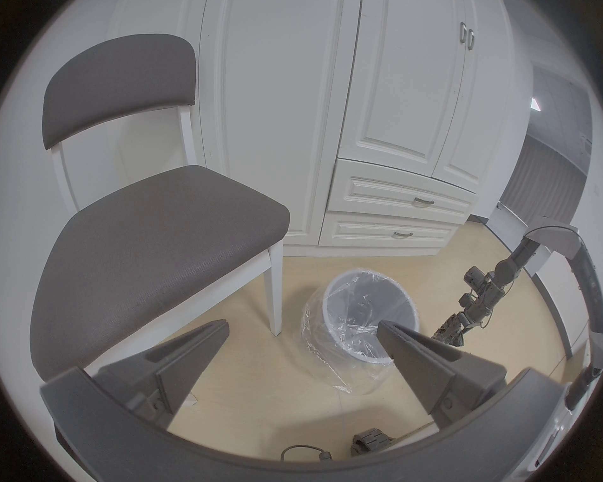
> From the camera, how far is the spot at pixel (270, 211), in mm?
204 millimetres or so.
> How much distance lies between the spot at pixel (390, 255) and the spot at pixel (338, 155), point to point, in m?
I'd say 0.606 metres.
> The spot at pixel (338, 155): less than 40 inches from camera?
Yes
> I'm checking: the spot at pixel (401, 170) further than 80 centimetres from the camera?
No
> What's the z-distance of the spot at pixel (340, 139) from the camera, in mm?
Roughly 430 millimetres.
